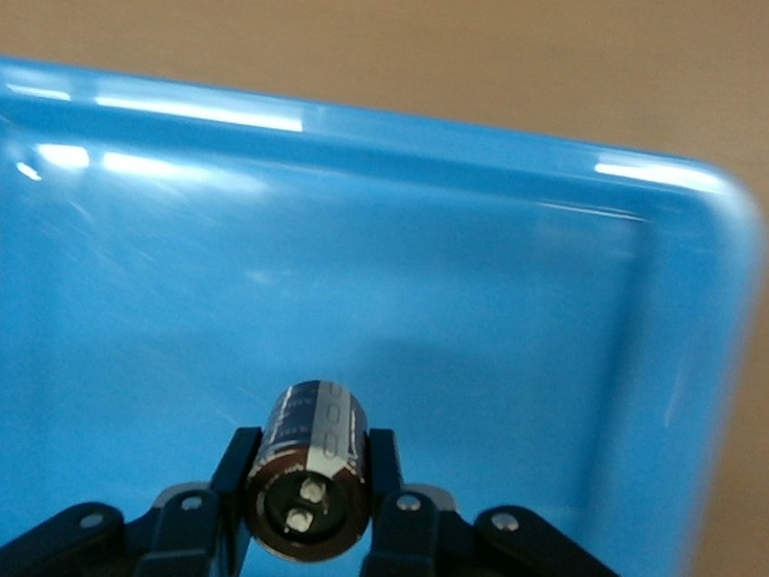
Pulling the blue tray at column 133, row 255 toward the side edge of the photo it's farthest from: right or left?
right
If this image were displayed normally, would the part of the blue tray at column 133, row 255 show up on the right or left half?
left
